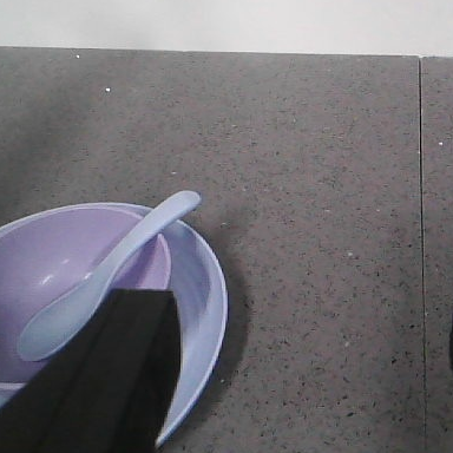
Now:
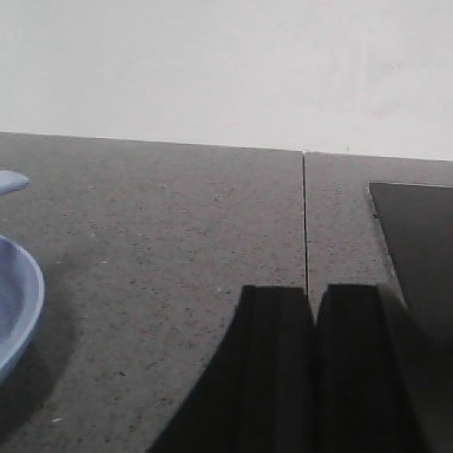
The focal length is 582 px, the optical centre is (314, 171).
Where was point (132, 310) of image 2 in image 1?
[286, 278]
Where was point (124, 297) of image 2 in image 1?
[278, 264]
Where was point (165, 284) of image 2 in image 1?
[307, 248]
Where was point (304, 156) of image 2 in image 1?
[421, 64]
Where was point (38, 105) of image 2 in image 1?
[173, 25]
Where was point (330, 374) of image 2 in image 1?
on the gripper
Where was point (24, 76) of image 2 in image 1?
[158, 0]
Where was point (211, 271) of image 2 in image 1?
[342, 233]
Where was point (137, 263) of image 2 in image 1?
[283, 223]
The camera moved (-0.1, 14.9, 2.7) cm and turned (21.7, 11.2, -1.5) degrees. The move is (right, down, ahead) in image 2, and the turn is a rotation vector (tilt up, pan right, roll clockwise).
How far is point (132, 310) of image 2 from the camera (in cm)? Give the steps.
Match in image 1: (286, 278)
Lens distortion: small
Without the rotation = (286, 278) rotated by (-21.7, -11.2, 1.5) degrees = (147, 543)
Shift in y = 543 - 310 = 233 px
Pixels from centre = 543 - 171 = 372 px
Depth = (focal length * move down - pixels from centre * move ahead) / shift = (582 * 14.9 - 372 * 2.7) / 233 = (8671.8 - 1004.4) / 233 = 7667.4 / 233 = 32.9 cm
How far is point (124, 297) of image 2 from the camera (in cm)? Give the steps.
Match in image 1: (278, 264)
Lens distortion: small
Without the rotation = (278, 264) rotated by (-21.7, -11.2, 1.5) degrees = (138, 524)
Shift in y = 524 - 297 = 227 px
Pixels from centre = 524 - 171 = 353 px
Depth = (focal length * move down - pixels from centre * move ahead) / shift = (582 * 14.9 - 353 * 2.7) / 227 = (8671.8 - 953.1) / 227 = 7718.7 / 227 = 34.0 cm
